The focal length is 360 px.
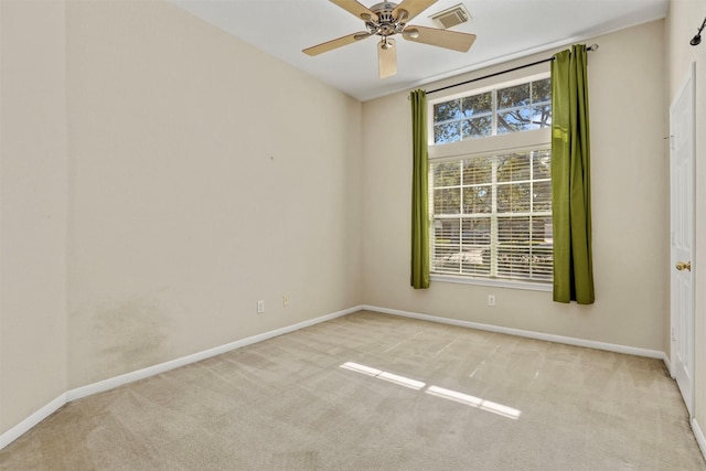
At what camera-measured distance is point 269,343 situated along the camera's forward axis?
3.74m

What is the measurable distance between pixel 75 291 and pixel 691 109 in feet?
13.8

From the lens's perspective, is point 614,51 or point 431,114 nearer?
point 614,51

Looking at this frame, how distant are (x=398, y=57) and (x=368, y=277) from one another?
2.92 metres

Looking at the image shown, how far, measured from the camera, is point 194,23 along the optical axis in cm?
323

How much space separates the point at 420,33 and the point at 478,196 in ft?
7.40

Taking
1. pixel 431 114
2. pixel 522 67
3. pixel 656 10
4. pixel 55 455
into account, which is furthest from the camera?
pixel 431 114

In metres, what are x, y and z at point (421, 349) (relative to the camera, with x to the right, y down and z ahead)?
(0.69, 1.13, 3.54)

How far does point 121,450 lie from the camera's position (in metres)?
1.91

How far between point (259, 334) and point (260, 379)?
3.42 ft

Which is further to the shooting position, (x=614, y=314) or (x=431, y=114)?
(x=431, y=114)

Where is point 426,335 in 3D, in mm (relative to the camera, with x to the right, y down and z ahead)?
(820, 1122, 3979)

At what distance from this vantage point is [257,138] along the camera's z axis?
3.80 meters

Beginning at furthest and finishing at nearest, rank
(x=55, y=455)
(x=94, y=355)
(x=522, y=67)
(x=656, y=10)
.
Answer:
(x=522, y=67), (x=656, y=10), (x=94, y=355), (x=55, y=455)

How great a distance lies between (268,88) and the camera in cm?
392

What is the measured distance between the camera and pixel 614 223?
11.2 ft

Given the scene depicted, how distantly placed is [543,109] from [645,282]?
6.61 ft

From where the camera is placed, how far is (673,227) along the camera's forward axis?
9.26ft

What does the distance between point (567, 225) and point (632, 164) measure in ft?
2.53

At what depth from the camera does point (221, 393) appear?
260 centimetres

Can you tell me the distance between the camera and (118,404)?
2420 mm

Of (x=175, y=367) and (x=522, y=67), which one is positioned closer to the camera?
(x=175, y=367)

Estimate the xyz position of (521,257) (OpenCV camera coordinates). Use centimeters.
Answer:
(189, 25, 401)
